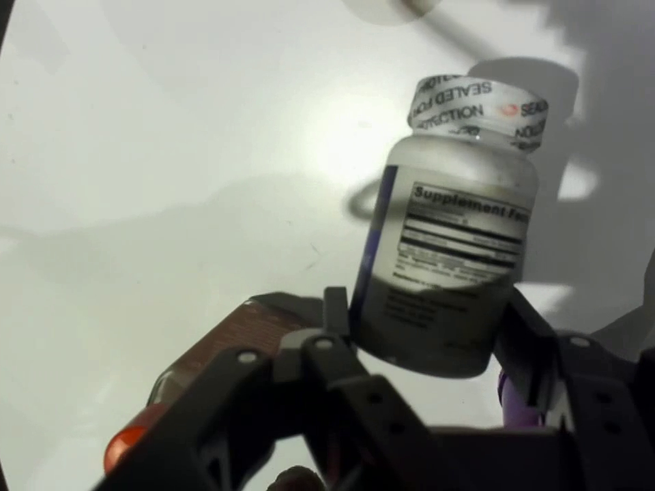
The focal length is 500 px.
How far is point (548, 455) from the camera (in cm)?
9.0
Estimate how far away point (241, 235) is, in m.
0.26
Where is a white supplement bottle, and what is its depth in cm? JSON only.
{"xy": [445, 247], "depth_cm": 13.4}
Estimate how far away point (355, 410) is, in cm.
9.2
